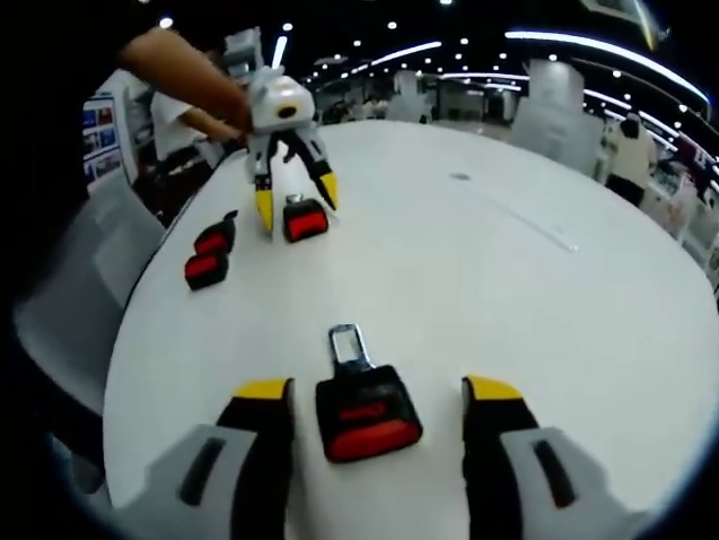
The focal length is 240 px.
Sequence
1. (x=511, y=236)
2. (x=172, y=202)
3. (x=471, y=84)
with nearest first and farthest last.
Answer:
(x=511, y=236) < (x=172, y=202) < (x=471, y=84)

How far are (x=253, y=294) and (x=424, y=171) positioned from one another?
1.282 ft

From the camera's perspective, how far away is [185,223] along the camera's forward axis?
0.406 m

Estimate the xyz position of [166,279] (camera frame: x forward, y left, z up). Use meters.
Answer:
(0.254, 0.273, -0.011)

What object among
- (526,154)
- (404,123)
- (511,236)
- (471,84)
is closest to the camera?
(511,236)

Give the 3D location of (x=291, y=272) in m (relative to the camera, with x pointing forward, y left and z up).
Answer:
(0.231, 0.068, -0.003)

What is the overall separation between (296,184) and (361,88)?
19.253 ft

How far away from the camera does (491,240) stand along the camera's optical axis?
24.0 centimetres

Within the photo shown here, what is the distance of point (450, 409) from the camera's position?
117 mm

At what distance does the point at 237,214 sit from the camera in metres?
0.372

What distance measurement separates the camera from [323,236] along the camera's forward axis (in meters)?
0.276

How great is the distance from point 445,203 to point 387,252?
0.141m

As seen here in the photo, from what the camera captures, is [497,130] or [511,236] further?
[497,130]

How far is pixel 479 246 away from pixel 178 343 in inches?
12.68

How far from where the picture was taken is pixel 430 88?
424.0 centimetres

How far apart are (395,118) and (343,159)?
120.9 cm

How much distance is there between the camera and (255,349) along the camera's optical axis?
165mm

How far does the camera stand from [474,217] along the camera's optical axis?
11.08 inches

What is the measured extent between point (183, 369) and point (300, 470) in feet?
0.434

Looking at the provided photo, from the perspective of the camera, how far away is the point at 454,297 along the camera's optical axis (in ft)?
0.604

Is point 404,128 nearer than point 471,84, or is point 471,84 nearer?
point 404,128

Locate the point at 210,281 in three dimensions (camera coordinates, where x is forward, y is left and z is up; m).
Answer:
(0.225, 0.164, -0.012)

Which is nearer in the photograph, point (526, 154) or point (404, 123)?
point (526, 154)
